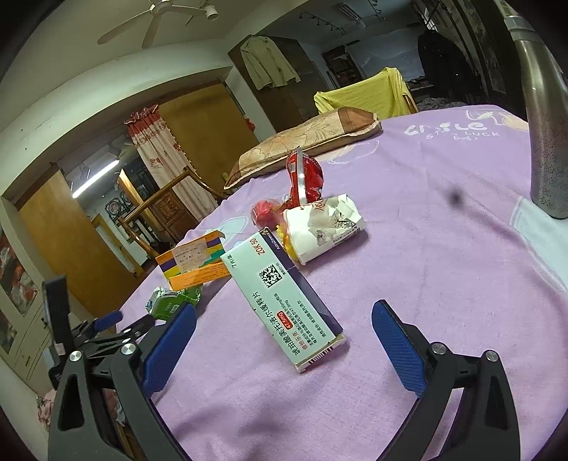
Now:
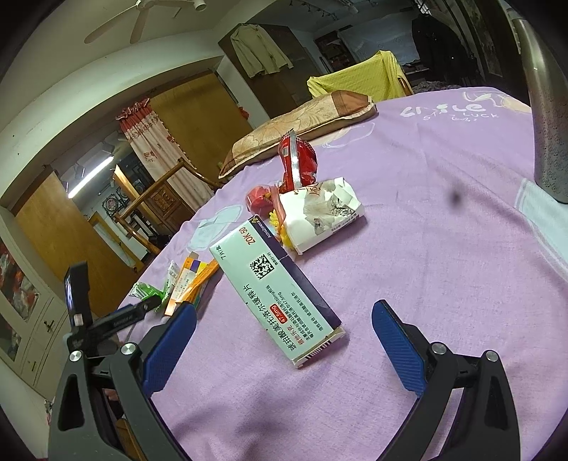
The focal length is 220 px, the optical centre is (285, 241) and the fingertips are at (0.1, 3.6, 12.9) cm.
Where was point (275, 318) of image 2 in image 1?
[281, 324]
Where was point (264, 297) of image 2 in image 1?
[272, 304]
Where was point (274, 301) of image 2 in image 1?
[281, 309]
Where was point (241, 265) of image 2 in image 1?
[251, 273]
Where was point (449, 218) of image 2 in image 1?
[447, 235]
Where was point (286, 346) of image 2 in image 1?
[290, 351]
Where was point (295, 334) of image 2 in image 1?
[300, 340]
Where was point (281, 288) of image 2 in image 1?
[288, 297]
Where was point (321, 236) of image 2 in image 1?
[323, 247]
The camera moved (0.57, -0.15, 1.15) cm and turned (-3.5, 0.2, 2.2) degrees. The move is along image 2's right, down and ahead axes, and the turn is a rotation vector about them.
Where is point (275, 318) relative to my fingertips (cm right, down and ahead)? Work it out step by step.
Match in image 1: (281, 324)
Lens distortion: small
Corrected for the turn = (281, 324) rotated by (3.5, -0.2, -2.2) degrees = (283, 309)
Parallax in y = 309 - 318 = -9 px, too small to triangulate
Depth by eye: about 14.2 cm
Right of the camera: about -0.7 cm
Down from the camera: about 5.2 cm
From the fingertips = (right, down, depth) - fingertips = (-0.7, 5.2, 14.2) - (0.1, 3.6, 12.9) = (-0.8, 1.6, 1.3) cm
Is that point where the fingertips would close? no
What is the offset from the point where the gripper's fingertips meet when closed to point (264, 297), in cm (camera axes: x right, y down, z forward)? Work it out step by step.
Match in image 1: (272, 304)
Lens distortion: small
Corrected for the turn = (272, 304) rotated by (3.5, -0.2, -2.2) degrees = (274, 290)
Parallax in x = 274 - 264 = 10 px
Pixels from centre = 274 - 285 = -11 px
Depth = (focal length * move right - pixels from centre * move ahead) / parallax = (220 * 0.57 - (-11) * 1.15) / 10 = (125.4 - (-12.65)) / 10 = 138.05 / 10 = 13.8 cm
Right of the camera = (x - centre x) * depth / focal length = (264 - 285) * 13.8 / 220 = -1.3 cm
Down from the camera = (y - centre y) * depth / focal length = (297 - 241) * 13.8 / 220 = 3.5 cm
From the fingertips = (right, down, depth) - fingertips = (-1.3, 3.5, 13.8) - (0.1, 3.6, 12.9) = (-1.4, -0.1, 0.9) cm
Is that point where the fingertips would close? maybe
